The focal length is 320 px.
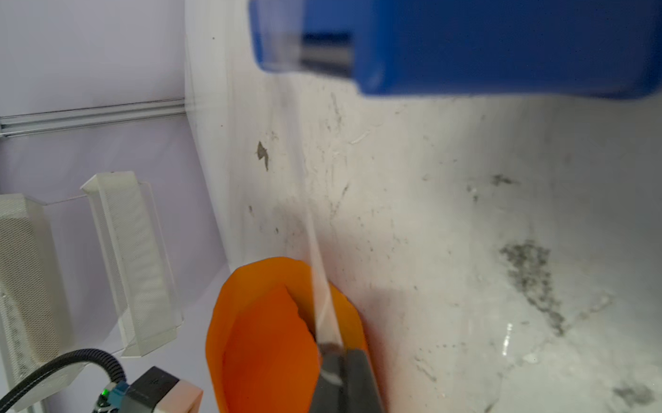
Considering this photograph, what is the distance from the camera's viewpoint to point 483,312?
0.117 m

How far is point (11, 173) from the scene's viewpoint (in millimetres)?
674

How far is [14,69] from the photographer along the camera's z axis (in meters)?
0.540

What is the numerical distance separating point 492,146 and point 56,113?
35.03 inches

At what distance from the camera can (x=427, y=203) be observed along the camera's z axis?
0.128 meters

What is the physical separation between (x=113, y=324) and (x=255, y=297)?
1.935 feet

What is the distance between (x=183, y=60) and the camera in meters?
0.640

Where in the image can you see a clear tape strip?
(317, 255)

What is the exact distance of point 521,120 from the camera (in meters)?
0.086

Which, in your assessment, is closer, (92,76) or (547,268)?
(547,268)

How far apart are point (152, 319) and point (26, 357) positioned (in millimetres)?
177

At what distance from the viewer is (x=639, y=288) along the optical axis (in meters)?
0.073

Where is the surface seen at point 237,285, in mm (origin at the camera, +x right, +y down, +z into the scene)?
(-79, 62, 280)

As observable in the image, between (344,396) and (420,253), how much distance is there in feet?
0.248

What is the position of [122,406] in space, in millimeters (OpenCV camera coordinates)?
(-148, 133, 243)

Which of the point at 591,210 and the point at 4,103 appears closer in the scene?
the point at 591,210

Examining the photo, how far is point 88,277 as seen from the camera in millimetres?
696
